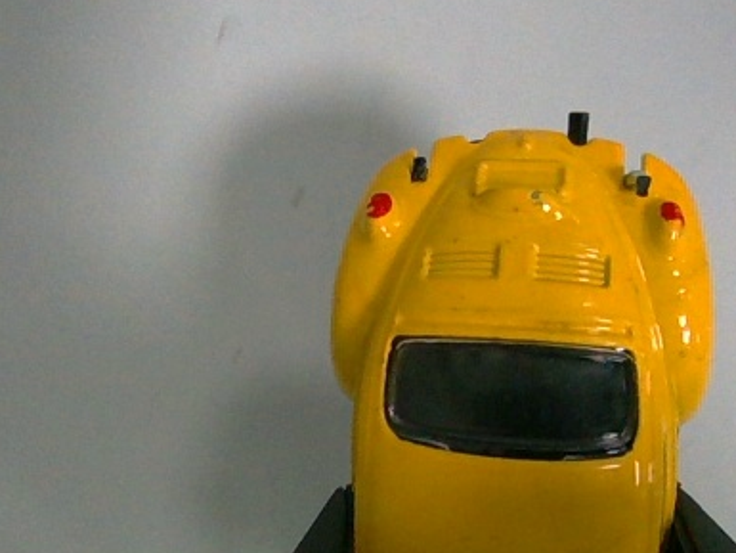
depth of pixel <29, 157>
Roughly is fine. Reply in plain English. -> The depth is 16 cm.
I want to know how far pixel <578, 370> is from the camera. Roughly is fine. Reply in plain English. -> Somewhere near 8 cm.
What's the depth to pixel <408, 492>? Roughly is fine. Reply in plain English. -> Roughly 8 cm from the viewpoint.
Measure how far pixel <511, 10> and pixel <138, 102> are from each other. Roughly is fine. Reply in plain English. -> About 7 cm apart.
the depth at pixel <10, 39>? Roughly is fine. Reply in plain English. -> Its depth is about 16 cm.
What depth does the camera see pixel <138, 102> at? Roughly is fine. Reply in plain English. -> Close to 16 cm.
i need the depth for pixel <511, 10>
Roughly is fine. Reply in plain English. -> I'd say 15 cm.
